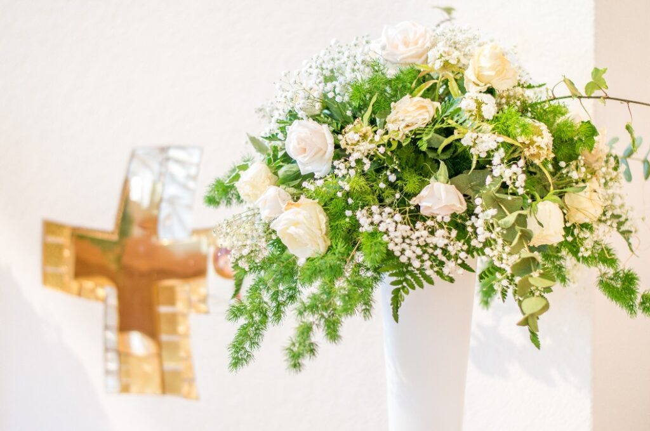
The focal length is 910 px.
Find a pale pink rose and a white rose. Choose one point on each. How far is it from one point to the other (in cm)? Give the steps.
Pale pink rose: pixel (440, 200), depth ≈ 97.3 cm
White rose: pixel (303, 228), depth ≈ 98.6 cm
Offset across the image ≈ 15.1 cm
Depth offset = 98.6 - 97.3 = 1.3 cm
Total distance = √(offset across the image² + depth offset²) = √(15.1² + 1.3²) = 15.2 cm
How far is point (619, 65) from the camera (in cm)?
133.2
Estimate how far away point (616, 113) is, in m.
1.337
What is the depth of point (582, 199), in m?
1.034
